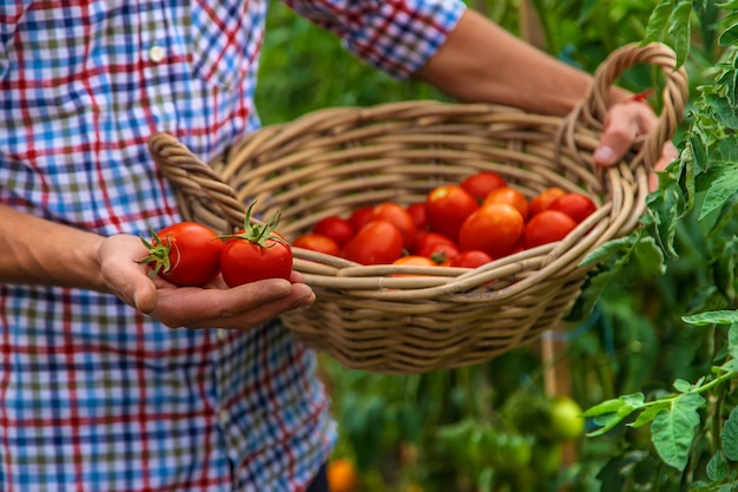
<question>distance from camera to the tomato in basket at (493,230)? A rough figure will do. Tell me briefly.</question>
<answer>Roughly 1.6 metres.</answer>
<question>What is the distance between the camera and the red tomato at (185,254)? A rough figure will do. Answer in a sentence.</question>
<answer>I'd say 1.4 metres.</answer>
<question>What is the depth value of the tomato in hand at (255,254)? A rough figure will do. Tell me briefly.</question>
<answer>Roughly 1.3 metres.</answer>
